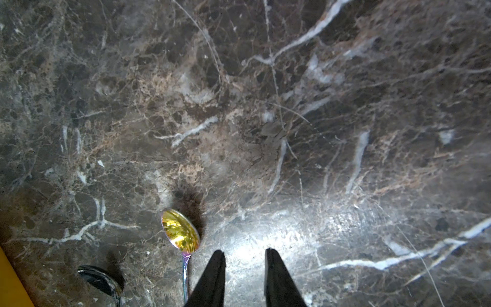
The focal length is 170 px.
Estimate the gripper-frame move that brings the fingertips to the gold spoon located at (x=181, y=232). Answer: left 5.3 cm; down 3.1 cm; forward 4.2 cm
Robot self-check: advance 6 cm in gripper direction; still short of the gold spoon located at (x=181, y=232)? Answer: no
